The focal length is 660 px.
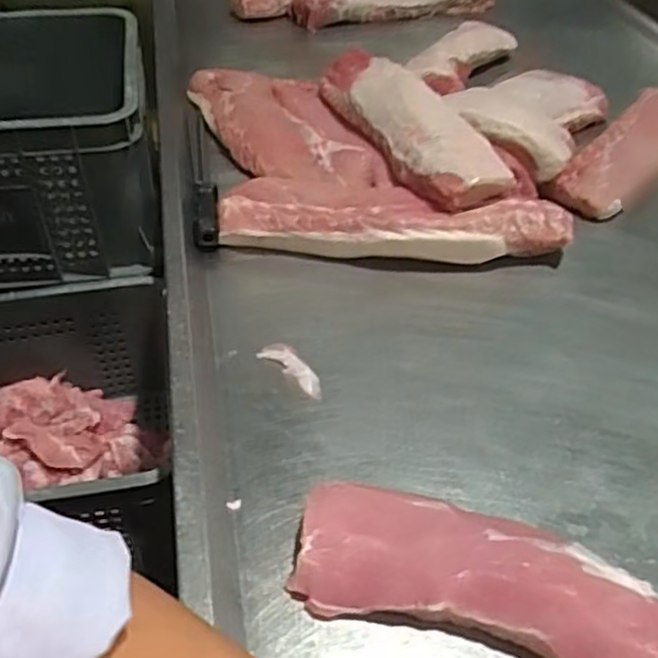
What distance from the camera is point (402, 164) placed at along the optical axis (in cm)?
93.0

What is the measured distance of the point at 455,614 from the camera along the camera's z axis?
534mm

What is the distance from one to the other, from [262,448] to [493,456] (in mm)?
240

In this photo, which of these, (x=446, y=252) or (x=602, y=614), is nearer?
(x=602, y=614)

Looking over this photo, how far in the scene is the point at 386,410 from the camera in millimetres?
730

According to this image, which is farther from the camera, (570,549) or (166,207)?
(166,207)

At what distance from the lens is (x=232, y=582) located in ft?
1.880

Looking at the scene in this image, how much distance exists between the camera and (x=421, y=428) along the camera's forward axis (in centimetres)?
71.3

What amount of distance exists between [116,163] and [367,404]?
1.477 ft

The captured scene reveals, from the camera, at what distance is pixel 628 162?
1048 millimetres

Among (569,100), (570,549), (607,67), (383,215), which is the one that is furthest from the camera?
(607,67)

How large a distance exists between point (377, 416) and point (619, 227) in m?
0.558

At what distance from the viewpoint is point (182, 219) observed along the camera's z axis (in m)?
0.885

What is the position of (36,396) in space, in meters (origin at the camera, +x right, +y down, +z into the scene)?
(-0.433, 0.100, 0.978)

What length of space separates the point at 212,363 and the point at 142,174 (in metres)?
0.302

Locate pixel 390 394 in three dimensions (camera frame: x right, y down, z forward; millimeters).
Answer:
(70, 75, 747)

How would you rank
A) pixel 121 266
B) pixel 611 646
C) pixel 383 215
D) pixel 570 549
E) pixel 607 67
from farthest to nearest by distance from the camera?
pixel 607 67 → pixel 121 266 → pixel 383 215 → pixel 570 549 → pixel 611 646

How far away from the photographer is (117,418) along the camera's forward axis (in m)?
1.056

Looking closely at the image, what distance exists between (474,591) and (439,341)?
34.9 cm

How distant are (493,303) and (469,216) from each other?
0.398 feet

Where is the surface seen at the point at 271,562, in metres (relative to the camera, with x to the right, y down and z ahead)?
(-0.051, 0.207, 0.587)

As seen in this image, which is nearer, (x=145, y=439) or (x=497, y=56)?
(x=145, y=439)

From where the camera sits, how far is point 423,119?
3.054 ft
